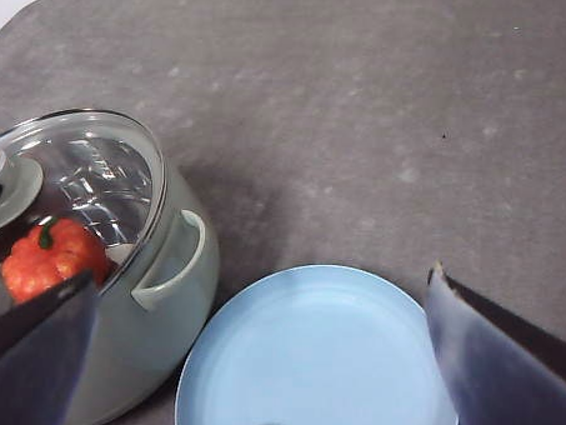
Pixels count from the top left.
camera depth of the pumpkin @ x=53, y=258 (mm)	441
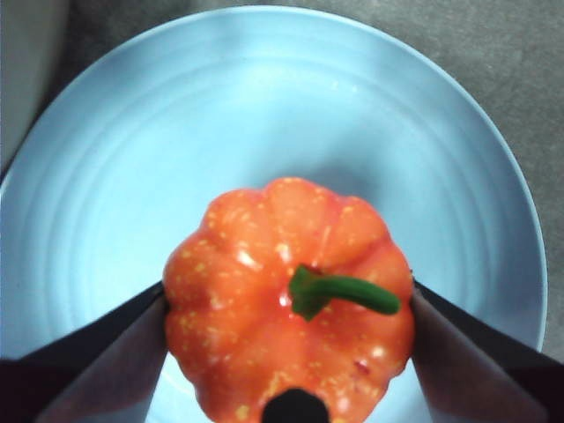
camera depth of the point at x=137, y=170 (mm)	169
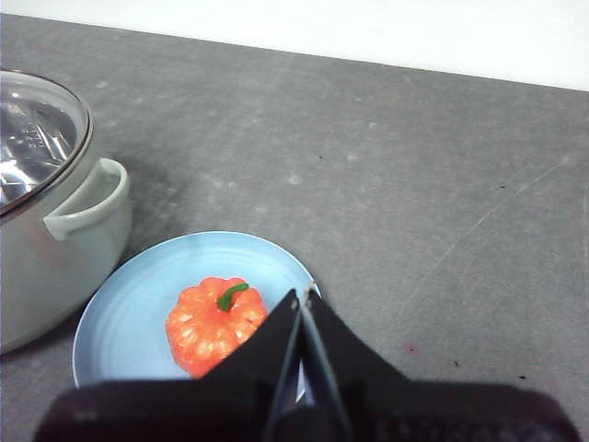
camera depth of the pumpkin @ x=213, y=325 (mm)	301
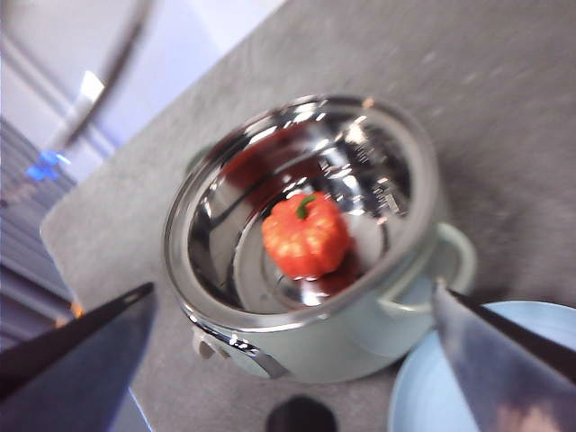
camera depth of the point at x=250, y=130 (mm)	405
